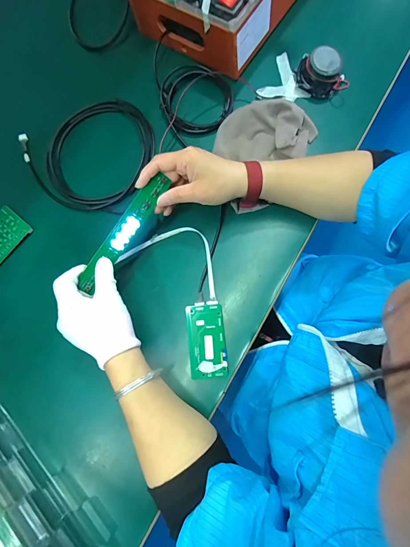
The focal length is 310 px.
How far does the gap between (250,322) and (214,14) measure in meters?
0.419

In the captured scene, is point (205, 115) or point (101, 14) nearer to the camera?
point (205, 115)

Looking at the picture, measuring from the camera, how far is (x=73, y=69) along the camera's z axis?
578 millimetres

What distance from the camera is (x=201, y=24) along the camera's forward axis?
1.454 ft

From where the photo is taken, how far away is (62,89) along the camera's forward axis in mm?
607

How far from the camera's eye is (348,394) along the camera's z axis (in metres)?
0.222

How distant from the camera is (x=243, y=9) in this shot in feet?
1.389

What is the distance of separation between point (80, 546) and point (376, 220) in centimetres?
52.1

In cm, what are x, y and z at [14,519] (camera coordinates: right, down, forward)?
(-21.2, 27.4, 35.7)

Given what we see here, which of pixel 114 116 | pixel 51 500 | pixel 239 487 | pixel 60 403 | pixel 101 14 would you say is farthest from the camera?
pixel 101 14

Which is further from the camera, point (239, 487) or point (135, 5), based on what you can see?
point (135, 5)

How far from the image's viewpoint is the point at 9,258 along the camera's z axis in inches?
19.04

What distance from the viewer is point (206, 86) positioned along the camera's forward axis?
502 mm

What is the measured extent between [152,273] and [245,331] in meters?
0.153

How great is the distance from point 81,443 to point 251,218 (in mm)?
387

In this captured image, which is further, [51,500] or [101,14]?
[101,14]

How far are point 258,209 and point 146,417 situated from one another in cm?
30.6

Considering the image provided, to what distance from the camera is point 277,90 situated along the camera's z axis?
0.489m

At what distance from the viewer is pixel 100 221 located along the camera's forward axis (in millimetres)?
478

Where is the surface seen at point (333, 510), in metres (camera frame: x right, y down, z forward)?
(0.080, 0.148, 0.193)

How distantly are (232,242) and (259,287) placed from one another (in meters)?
0.075

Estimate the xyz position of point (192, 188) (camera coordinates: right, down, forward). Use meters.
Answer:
(-0.015, -0.105, 0.389)

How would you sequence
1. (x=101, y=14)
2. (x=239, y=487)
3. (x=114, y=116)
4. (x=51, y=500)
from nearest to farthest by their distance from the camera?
(x=239, y=487) < (x=51, y=500) < (x=114, y=116) < (x=101, y=14)
